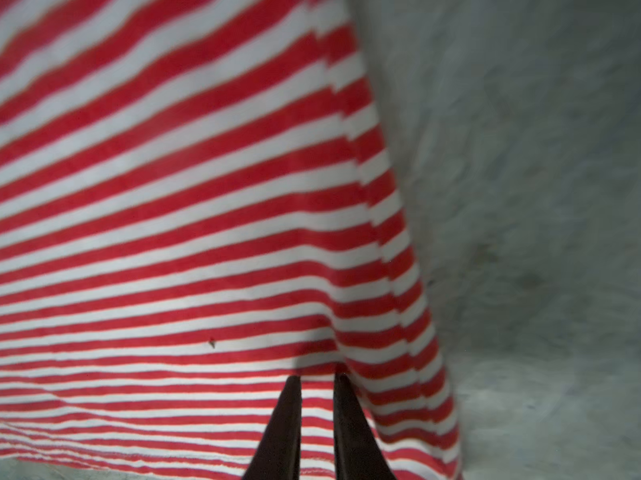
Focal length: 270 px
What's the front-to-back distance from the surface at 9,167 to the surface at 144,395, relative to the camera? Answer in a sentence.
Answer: The depth of the surface at 144,395 minus the depth of the surface at 9,167 comes out to 5.0 centimetres.
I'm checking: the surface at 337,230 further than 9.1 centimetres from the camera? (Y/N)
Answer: N
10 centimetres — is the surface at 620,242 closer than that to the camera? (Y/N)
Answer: Y
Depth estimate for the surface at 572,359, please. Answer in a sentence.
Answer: In camera coordinates, the surface at 572,359 has a depth of 7.8 centimetres.
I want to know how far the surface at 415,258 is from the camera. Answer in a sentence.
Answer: The range from the camera to the surface at 415,258 is 7.4 centimetres.
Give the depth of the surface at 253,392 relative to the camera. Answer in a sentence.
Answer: The camera is separated from the surface at 253,392 by 10.9 centimetres.
